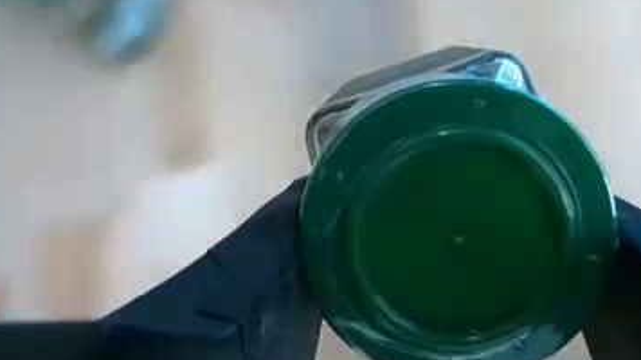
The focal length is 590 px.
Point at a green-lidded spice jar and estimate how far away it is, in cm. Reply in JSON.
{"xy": [456, 234], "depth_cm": 8.0}
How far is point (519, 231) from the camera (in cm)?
7.9
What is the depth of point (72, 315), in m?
0.289
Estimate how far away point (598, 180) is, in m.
0.079
